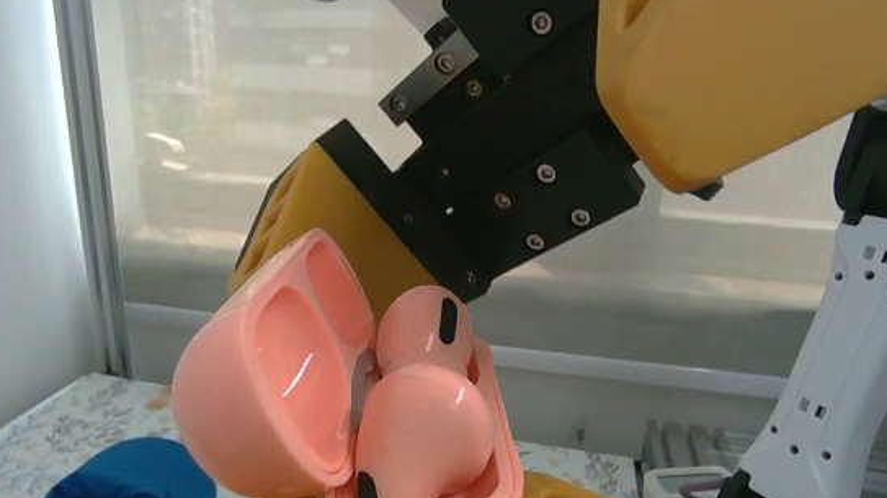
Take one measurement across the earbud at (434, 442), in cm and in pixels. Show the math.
Actual size ~ 1.4 cm
Endpoints: (356, 442), (492, 442)
Apparent size = 492 - 356 = 136 px
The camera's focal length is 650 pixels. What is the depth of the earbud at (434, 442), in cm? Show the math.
Distance from the camera = focal length * actual size / apparent size = 650 * 1.4 / 136 = 6.7 cm
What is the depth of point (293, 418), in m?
0.065
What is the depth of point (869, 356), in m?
0.390
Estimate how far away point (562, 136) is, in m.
0.158
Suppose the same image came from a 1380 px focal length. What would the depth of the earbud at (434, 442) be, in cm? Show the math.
Distance from the camera = focal length * actual size / apparent size = 1380 * 1.4 / 136 = 14.2 cm
